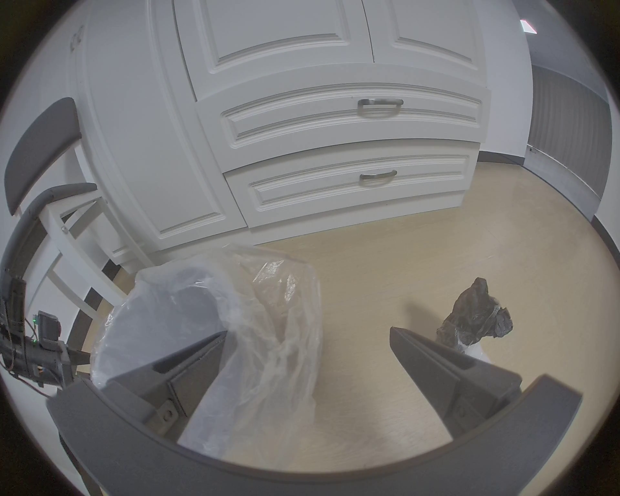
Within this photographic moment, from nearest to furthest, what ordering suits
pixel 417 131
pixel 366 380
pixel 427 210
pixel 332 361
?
pixel 366 380
pixel 332 361
pixel 417 131
pixel 427 210

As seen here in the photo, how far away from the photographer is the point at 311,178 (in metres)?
0.414

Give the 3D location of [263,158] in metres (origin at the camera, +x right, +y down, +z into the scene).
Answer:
(-0.107, -0.211, 0.355)

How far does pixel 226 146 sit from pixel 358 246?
0.432 meters

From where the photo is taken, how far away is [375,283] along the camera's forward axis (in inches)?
14.94

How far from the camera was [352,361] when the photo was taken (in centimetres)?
27.0

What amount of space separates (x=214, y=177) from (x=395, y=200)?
532mm

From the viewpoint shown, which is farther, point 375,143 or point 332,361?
point 375,143

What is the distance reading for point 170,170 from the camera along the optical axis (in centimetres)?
34.0

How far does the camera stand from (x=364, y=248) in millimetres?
464

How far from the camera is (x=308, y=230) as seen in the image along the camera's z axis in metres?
0.544

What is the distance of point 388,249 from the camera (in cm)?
44.7

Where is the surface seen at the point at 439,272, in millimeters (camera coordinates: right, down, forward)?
(328, 60, 358)

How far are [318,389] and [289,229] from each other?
43.2cm

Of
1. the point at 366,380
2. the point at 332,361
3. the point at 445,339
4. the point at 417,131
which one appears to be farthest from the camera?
the point at 417,131

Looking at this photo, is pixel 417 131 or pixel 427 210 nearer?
pixel 417 131

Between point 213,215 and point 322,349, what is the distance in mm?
462

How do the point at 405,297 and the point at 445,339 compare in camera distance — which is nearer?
the point at 445,339

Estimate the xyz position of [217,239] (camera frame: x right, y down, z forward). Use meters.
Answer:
(-0.313, -0.032, 0.525)

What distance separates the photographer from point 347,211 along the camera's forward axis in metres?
0.504

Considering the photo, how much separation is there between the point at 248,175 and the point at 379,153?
33.7 centimetres

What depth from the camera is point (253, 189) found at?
0.417 metres

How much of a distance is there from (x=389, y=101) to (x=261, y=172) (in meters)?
0.346
